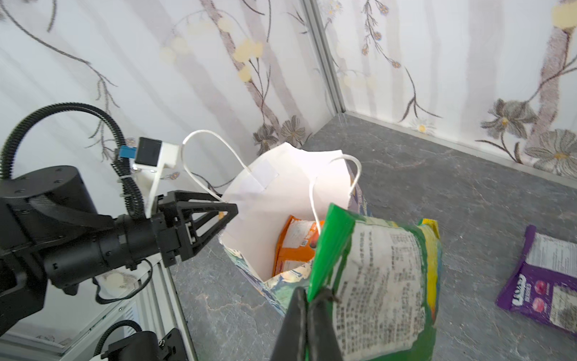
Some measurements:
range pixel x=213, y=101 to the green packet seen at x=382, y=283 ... 64.4 cm.
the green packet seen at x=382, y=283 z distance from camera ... 10.5 cm.
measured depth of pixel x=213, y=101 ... 65.3 cm.
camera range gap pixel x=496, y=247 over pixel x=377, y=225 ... 30.3 cm.
